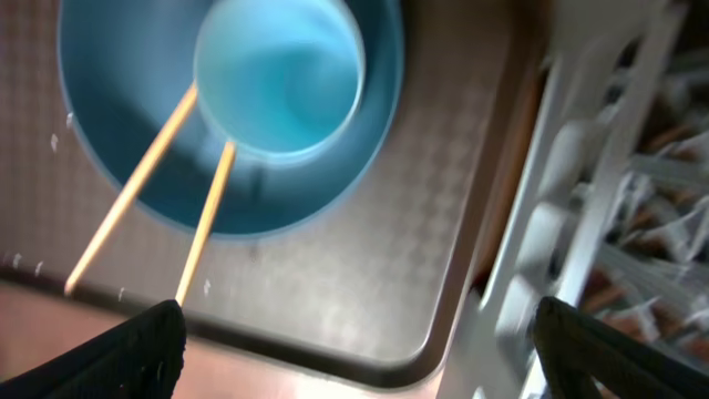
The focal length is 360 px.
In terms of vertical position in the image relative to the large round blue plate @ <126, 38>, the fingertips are further down.
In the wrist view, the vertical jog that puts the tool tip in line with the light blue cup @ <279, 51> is 6.1 cm up.
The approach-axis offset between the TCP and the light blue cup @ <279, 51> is 16.6 cm.
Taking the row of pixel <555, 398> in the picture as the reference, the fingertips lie above it.
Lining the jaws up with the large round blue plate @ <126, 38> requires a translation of 14.8 cm left and 6.9 cm up.
